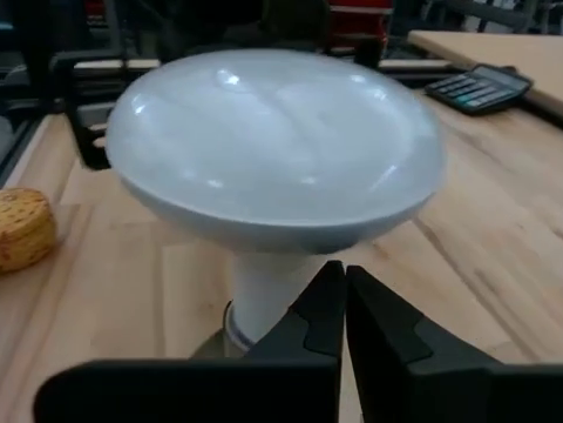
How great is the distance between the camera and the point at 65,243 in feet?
0.782

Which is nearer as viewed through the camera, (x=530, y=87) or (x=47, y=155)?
(x=47, y=155)

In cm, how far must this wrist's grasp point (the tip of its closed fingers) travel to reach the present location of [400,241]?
15.2

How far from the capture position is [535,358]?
18.3 cm

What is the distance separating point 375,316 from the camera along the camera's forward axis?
0.238 ft

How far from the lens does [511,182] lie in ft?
1.011

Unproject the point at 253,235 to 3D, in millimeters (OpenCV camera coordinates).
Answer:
(-5, 5, 79)

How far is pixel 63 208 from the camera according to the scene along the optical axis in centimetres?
26.5

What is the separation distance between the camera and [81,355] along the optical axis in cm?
18.2

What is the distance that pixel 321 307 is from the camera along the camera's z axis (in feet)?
0.249

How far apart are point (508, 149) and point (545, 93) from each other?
0.493 feet

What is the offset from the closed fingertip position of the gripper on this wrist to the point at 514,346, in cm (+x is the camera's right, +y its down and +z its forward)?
(10.2, 5.2, 8.1)

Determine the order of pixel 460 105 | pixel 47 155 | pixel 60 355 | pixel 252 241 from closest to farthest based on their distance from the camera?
pixel 252 241
pixel 60 355
pixel 47 155
pixel 460 105

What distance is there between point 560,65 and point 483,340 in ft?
2.746

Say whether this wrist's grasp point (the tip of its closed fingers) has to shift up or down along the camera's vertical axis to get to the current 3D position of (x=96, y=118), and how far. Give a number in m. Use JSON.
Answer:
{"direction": "up", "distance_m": 0.062}

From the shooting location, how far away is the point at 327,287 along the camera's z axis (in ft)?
0.285

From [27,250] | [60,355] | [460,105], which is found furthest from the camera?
[460,105]

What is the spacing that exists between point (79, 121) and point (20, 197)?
7.5 centimetres

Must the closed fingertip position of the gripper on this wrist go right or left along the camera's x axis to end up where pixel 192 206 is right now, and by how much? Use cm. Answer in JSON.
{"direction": "left", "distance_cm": 3.7}

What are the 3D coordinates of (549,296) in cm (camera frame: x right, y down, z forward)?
(16.0, 5.1, 21.4)

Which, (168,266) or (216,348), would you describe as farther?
(168,266)

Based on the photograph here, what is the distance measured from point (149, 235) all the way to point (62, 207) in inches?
2.67

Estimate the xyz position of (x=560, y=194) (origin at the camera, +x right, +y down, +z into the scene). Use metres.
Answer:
(0.232, -0.014, 0.297)

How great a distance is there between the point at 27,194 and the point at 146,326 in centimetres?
10.8

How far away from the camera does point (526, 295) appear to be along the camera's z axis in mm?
214

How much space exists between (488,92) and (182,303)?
1.304 ft

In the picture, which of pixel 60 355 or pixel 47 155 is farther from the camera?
pixel 47 155
